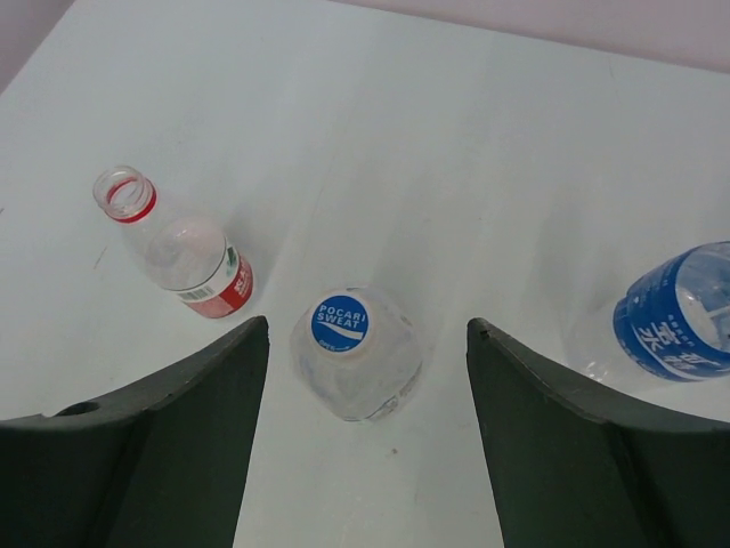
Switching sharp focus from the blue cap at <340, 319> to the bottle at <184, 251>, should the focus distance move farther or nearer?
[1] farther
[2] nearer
[1]

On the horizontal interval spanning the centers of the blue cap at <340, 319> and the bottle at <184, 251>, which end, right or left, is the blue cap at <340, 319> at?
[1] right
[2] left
[1]

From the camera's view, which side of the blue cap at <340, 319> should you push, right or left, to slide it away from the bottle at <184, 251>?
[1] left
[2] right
[1]

